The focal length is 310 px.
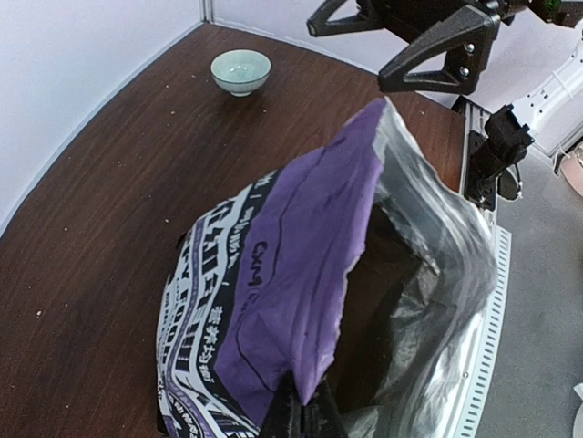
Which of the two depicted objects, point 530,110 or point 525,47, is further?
point 525,47

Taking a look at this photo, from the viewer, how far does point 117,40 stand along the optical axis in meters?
0.475

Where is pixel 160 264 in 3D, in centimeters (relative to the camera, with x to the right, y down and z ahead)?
(-19.0, 4.9, 38.9)

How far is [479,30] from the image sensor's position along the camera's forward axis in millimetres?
132

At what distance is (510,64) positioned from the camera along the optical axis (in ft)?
1.674

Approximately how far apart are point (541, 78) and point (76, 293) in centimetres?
98.2

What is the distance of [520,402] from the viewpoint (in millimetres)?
349

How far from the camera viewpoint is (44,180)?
0.418 meters

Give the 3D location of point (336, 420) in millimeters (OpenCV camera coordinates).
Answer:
(9, 47, 65)

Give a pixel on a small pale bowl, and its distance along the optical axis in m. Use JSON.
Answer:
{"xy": [240, 70], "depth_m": 0.533}

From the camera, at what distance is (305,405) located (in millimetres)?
74

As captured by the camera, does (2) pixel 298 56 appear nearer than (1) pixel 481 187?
No

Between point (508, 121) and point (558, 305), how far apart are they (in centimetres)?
35.8

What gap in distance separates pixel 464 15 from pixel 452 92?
57 mm

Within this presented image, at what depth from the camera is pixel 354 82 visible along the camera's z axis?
603mm

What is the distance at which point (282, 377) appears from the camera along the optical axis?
87 millimetres

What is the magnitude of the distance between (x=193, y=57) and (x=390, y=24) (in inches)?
20.92

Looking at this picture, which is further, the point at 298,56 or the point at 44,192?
the point at 298,56
